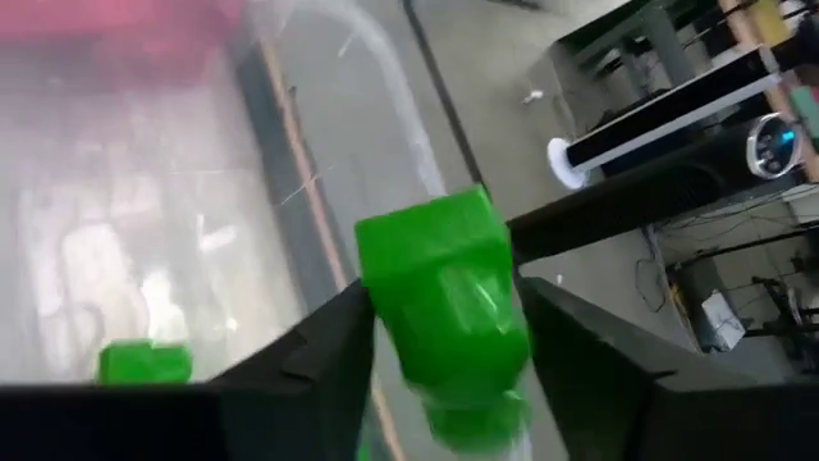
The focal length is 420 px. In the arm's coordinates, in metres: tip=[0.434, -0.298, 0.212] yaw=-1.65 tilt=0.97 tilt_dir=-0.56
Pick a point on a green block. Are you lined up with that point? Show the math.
Green block: at (440, 307)
Going straight down, the gripper lands at: (446, 302)
Gap right in the image ≈ -0.011 m
Gap up in the image ≈ -0.007 m
Image right, in the arm's axes = (cos(yaw), sin(yaw)) = (cos(-1.65), sin(-1.65)) = (-0.079, -0.997)
Image up, in the arm's axes = (-sin(yaw), cos(yaw)) = (0.997, -0.079)
Move = gap right * image right + gap up * image up = -0.011 * (-0.079, -0.997) + (-0.007) * (0.997, -0.079) = (-0.006, 0.012) m
Target = tip + move = (0.434, -0.298) + (-0.006, 0.012) = (0.428, -0.286) m
Distance to move = sqrt((-0.006)^2 + 0.012^2) = 0.013 m
Lined up (within 0.02 m)? 0.013 < 0.02, so yes
